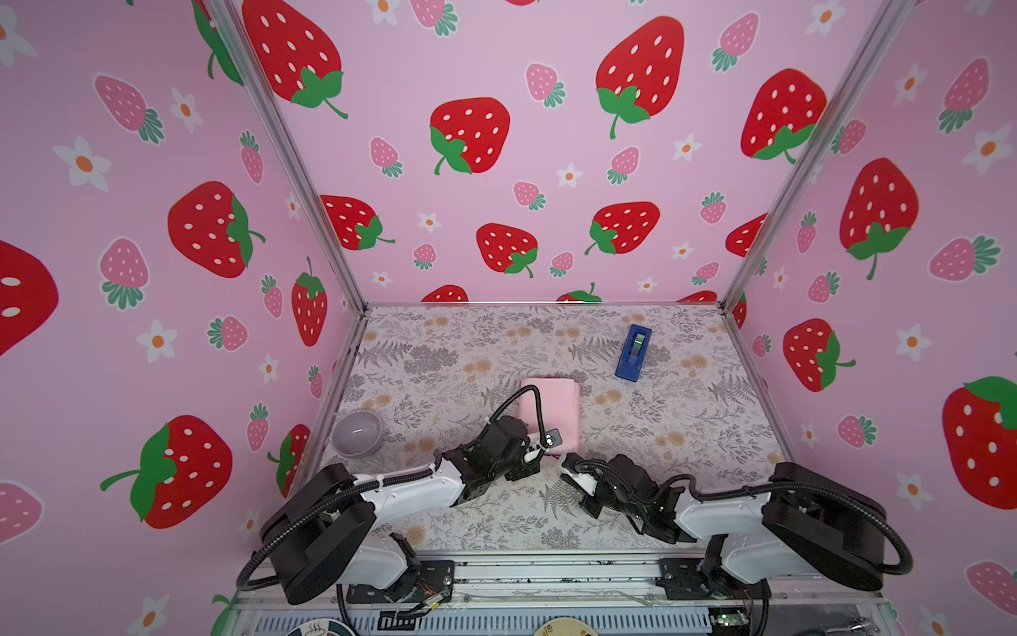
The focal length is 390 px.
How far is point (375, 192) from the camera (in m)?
0.98
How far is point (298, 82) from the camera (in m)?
0.80
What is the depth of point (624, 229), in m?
1.07
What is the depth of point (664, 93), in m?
0.82
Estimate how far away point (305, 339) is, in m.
0.98
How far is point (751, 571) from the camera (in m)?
0.60
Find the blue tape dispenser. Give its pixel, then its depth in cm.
(633, 354), 104.8 cm
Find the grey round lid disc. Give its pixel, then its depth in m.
(354, 434), 0.934 m
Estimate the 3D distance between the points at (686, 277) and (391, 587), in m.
1.10
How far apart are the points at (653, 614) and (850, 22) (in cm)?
117.6
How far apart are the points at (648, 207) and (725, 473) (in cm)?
68.0
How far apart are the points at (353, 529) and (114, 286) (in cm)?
47.3
